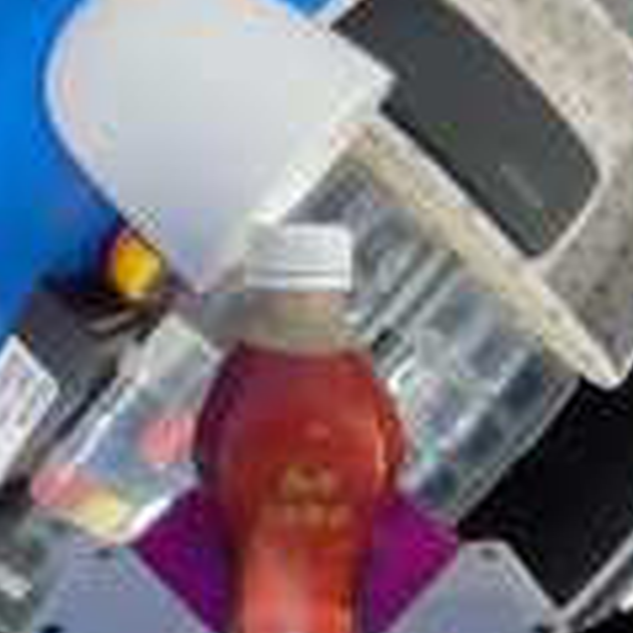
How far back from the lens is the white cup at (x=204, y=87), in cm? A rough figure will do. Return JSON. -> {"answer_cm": 9}
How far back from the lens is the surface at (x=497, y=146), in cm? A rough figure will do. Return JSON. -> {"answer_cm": 28}
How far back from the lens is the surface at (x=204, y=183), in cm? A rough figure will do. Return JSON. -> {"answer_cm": 10}
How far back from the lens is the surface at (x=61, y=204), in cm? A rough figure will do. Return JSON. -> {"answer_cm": 19}
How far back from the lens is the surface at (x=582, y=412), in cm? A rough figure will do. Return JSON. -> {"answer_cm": 45}
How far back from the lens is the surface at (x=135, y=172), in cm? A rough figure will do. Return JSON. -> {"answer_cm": 11}
